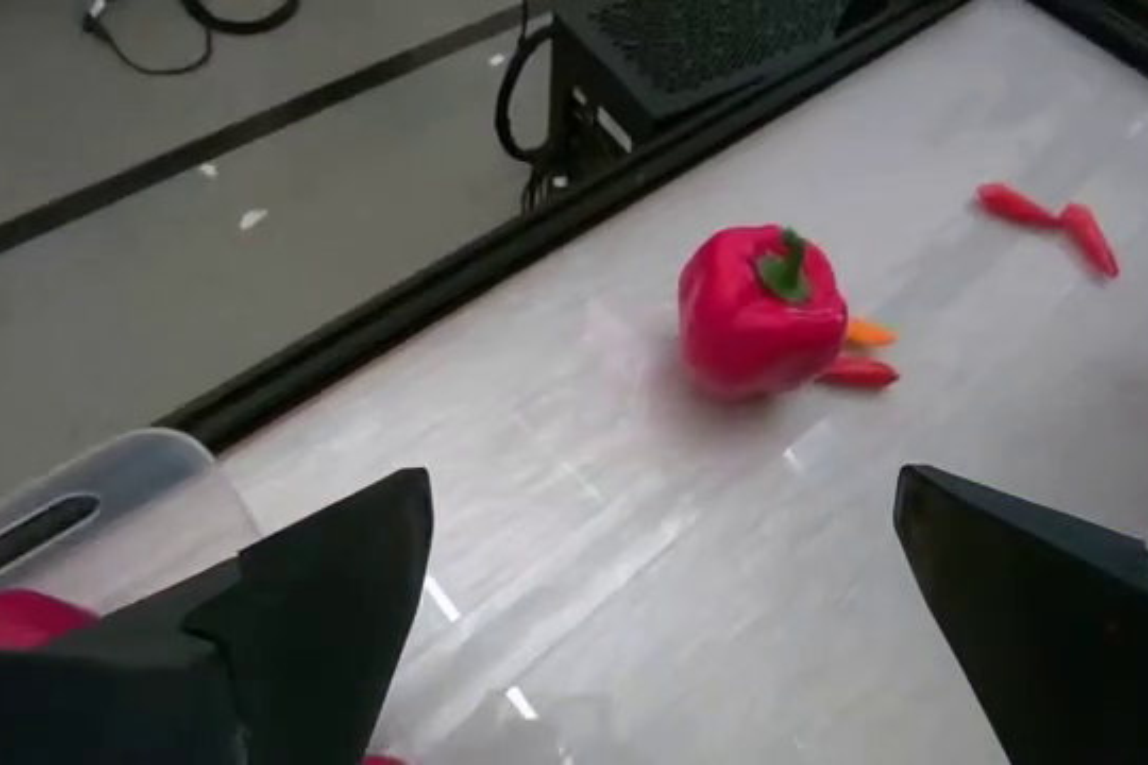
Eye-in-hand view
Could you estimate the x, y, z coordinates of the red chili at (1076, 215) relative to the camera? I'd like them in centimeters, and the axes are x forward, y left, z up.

[43.3, -30.4, 11.0]

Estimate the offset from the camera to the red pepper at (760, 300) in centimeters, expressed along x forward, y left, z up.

[29.2, -6.8, 3.8]

